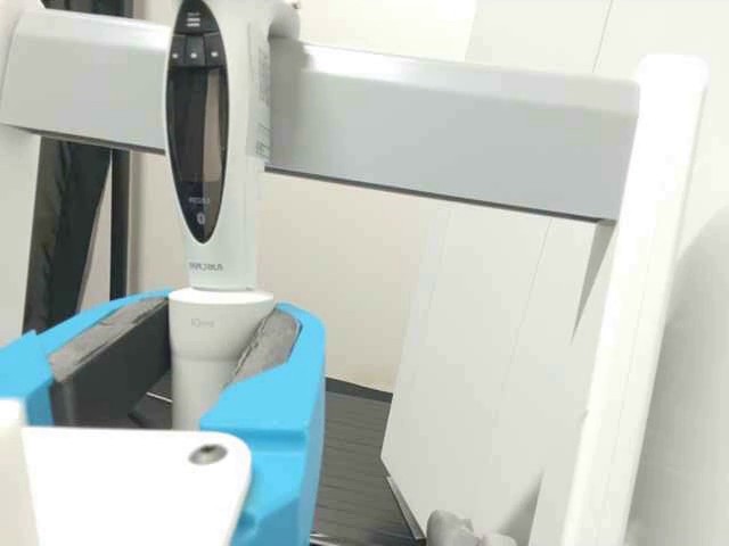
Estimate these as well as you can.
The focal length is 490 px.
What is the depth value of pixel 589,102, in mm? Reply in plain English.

Depth: 179 mm.

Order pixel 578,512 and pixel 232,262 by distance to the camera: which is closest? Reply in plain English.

Pixel 232,262, I think.

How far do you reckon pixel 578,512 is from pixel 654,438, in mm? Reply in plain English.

approx 88 mm

